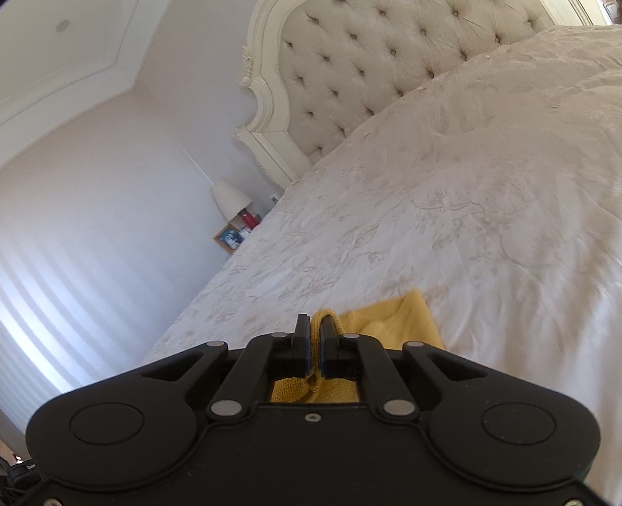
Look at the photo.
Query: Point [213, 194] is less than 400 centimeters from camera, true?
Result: Yes
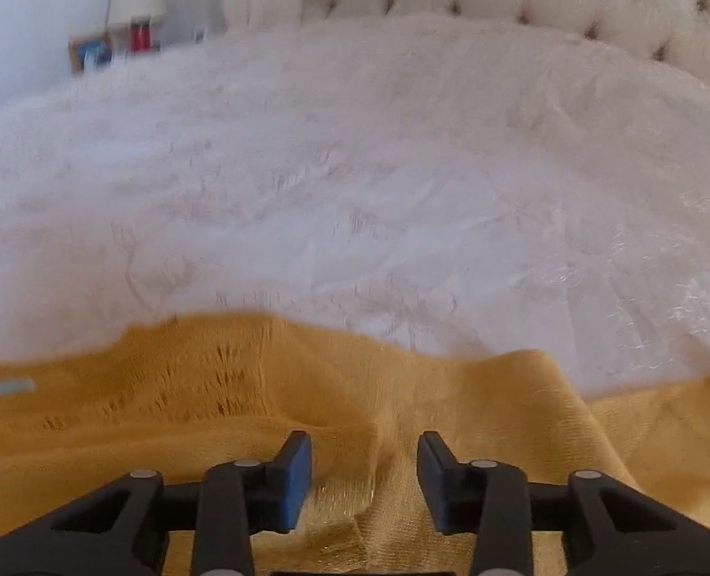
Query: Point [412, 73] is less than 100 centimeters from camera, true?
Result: Yes
